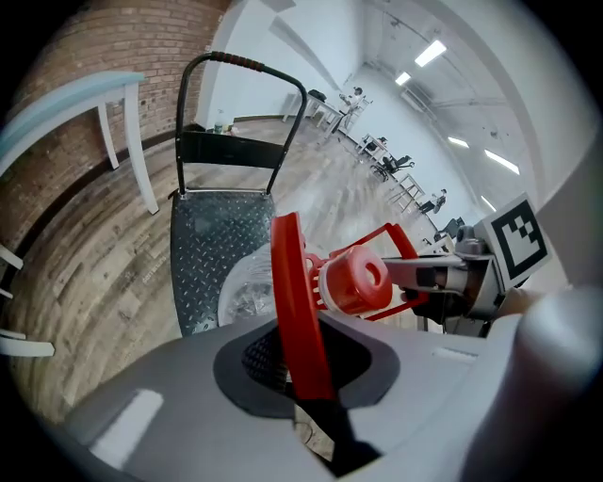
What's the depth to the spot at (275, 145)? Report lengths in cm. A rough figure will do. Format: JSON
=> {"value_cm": 59}
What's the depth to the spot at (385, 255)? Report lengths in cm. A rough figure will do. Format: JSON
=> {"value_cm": 160}
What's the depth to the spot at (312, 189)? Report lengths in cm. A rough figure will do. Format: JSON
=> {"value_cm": 150}
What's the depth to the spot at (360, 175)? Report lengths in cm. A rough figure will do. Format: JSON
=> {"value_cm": 272}
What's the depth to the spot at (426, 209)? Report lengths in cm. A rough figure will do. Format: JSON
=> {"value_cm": 456}
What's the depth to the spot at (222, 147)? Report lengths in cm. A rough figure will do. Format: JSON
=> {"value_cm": 49}
